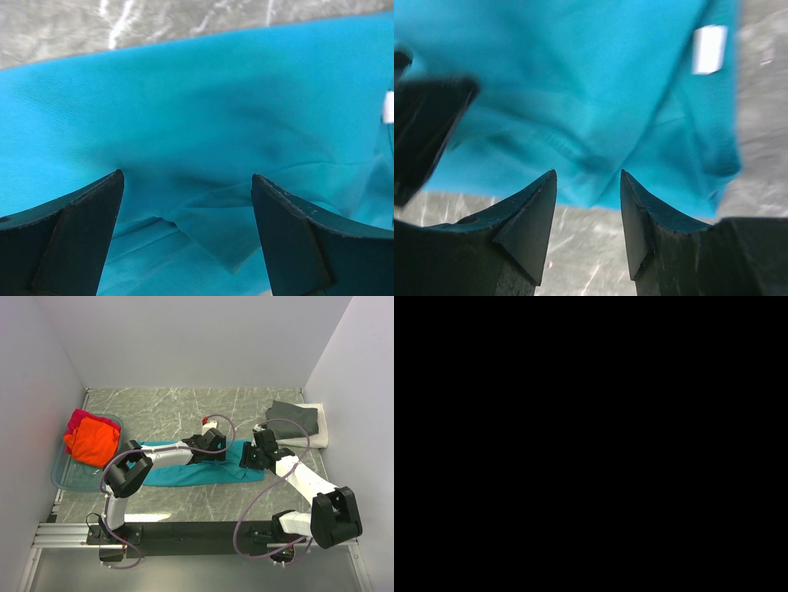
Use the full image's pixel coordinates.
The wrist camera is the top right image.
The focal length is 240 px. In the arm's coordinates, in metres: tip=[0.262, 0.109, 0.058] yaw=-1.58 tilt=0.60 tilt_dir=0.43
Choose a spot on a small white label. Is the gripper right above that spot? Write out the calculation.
Small white label: at (708, 49)
Where the gripper would land: (603, 154)
Offset right in the image: about 0.064 m
Offset up in the image: about 0.074 m
Image right, in the arm's axes = (cos(yaw), sin(yaw)) = (cos(-1.58), sin(-1.58)) = (-0.009, -1.000)
Image up, in the arm's axes = (-sin(yaw), cos(yaw)) = (1.000, -0.009)
Move = offset right * image right + offset up * image up = 0.064 * (-0.009, -1.000) + 0.074 * (1.000, -0.009) = (0.073, -0.065) m
Goal = tip + move = (0.262, 0.109) + (0.073, -0.065) = (0.335, 0.044) m
Distance to move = sqrt(0.073^2 + (-0.065)^2) = 0.098 m
Lined up (within 0.02 m)? 0.098 >= 0.02, so no
